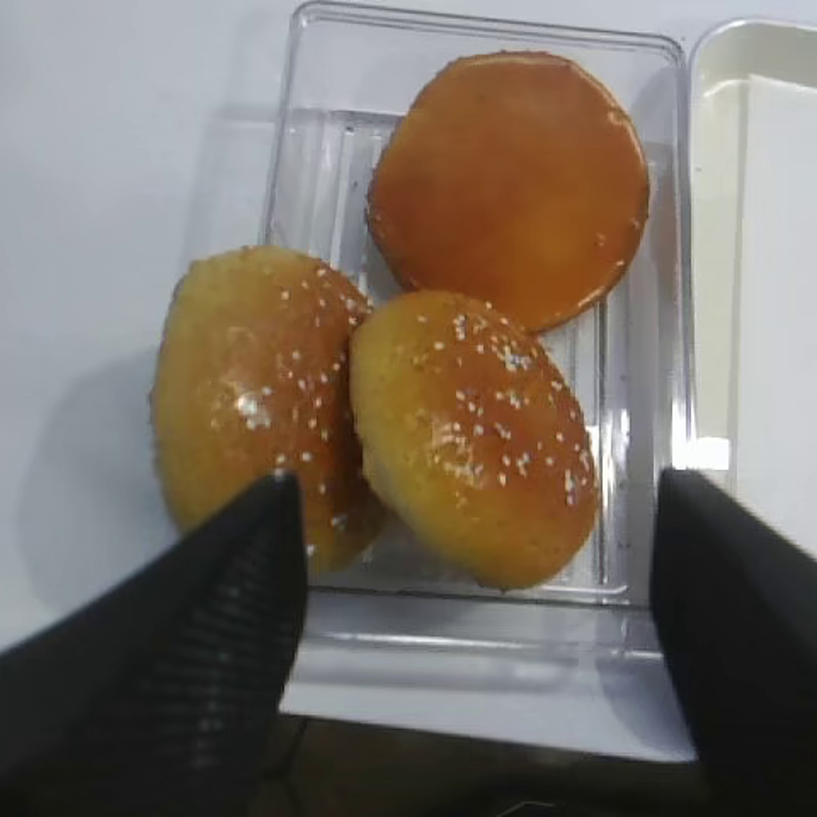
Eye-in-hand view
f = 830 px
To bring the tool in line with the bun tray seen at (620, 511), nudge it right.
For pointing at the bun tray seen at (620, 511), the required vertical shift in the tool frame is down.
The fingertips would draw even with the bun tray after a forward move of 0.139 meters.
